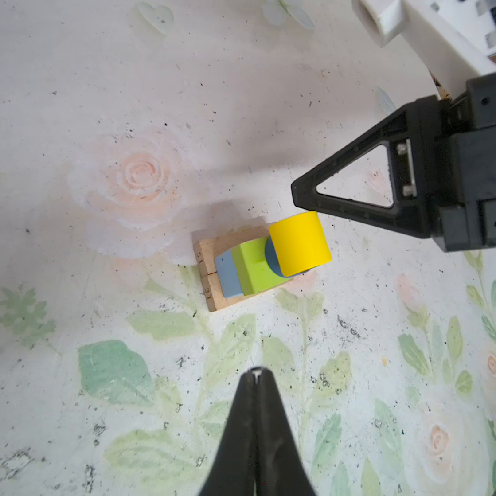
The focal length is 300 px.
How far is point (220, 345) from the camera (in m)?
0.221
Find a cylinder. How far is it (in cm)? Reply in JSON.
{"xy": [272, 259], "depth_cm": 18.7}
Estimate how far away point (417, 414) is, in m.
0.298
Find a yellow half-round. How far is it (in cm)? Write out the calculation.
Pixel: (298, 242)
Endpoints: (274, 251), (324, 235)
Size in the image = √((324 - 274)² + (251 - 235)²) = 52 px
Actual size ≈ 3.1 cm
Distance = focal length · actual size / size in the image = 300 · 3.1 / 52 = 17.9 cm
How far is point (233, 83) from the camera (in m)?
0.307
